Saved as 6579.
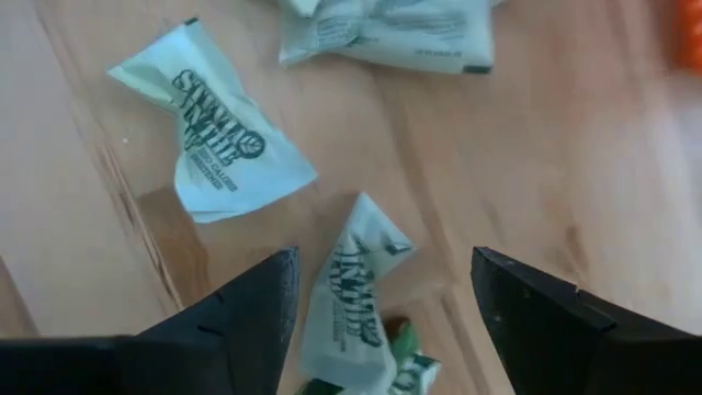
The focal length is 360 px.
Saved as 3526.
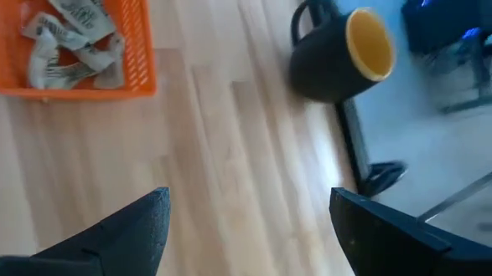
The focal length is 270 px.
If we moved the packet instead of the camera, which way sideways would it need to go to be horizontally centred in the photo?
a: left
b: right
b
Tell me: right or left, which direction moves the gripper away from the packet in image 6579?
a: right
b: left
a
